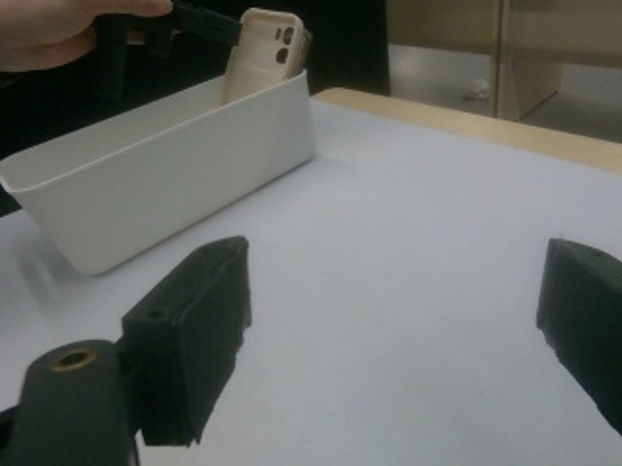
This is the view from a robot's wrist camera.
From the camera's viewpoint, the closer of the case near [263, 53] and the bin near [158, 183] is the bin.
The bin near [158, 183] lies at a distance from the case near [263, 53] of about 19 cm.
